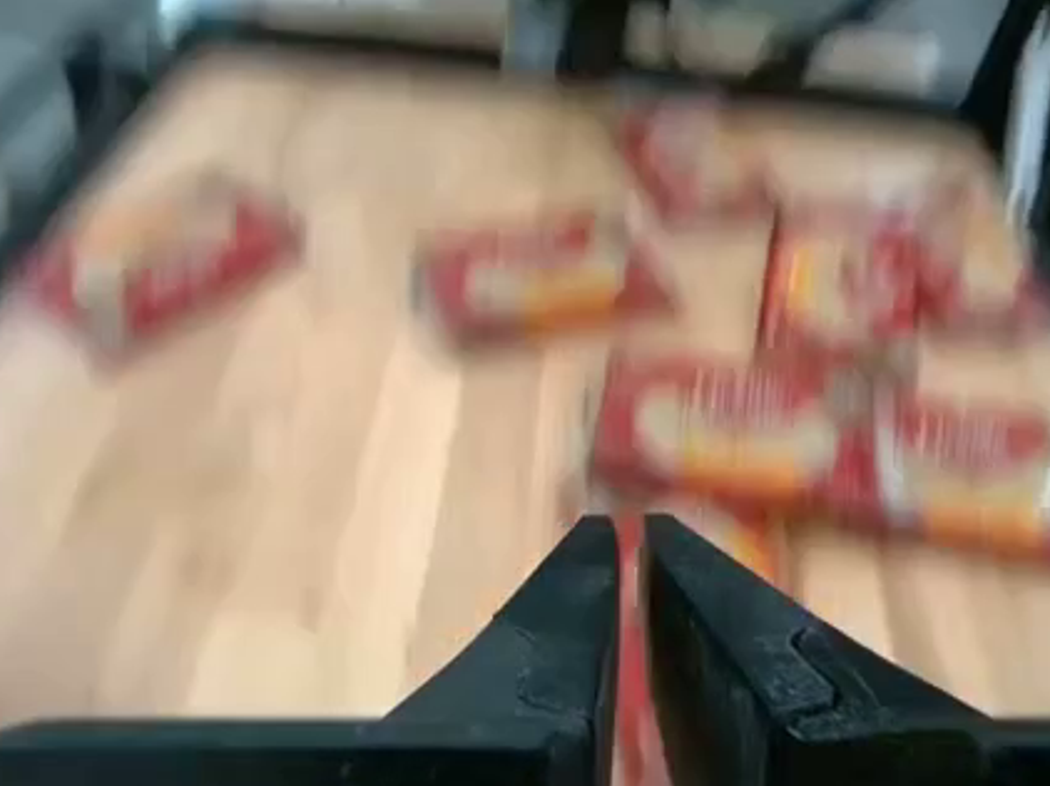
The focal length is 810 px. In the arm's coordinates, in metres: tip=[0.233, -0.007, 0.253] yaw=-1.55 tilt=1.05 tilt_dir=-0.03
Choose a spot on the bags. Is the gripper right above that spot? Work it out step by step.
Bags: pixel (727, 424)
Going straight down, the gripper lands: below the image
Error right in the image ≈ 0.102 m
Error up in the image ≈ 0.219 m
Image right, in the arm's axes = (cos(yaw), sin(yaw)) = (cos(-1.55), sin(-1.55)) = (0.021, -1.000)
Image up, in the arm's axes = (-sin(yaw), cos(yaw)) = (1.000, 0.021)
Move = error right × image right + error up × image up = 0.102 × (0.021, -1.000) + 0.219 × (1.000, 0.021) = (0.221, -0.097) m
Target = tip + move = (0.233, -0.007) + (0.221, -0.097) = (0.454, -0.104) m
Length of the move = √(0.221² + (-0.097)²) = 0.241 m
Lined up (within 0.02 m)? 0.241 ≥ 0.02, so no
